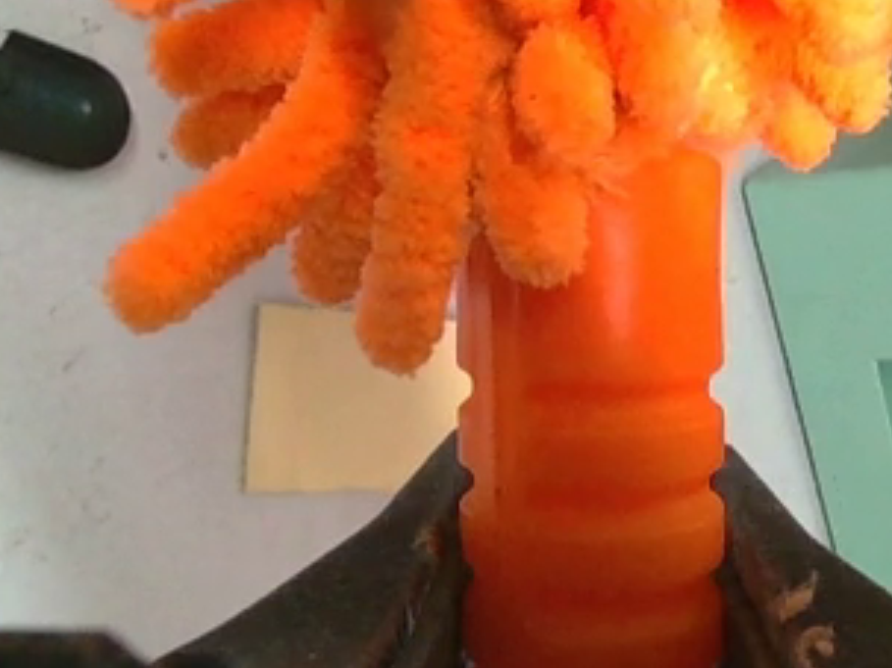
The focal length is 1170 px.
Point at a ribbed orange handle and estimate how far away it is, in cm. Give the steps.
Location: (593, 442)
Edge pixels: (472, 579), (713, 579)
Span in the image = 713 - 472 = 241 px
Actual span ≈ 2.1 cm
Depth = focal length × actual span / span in the image = 1170 × 2.1 / 241 = 10.2 cm
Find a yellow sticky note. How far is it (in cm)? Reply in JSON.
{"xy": [337, 422], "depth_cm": 33.1}
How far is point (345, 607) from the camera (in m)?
0.087
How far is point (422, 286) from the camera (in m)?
0.089
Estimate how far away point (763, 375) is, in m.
0.504
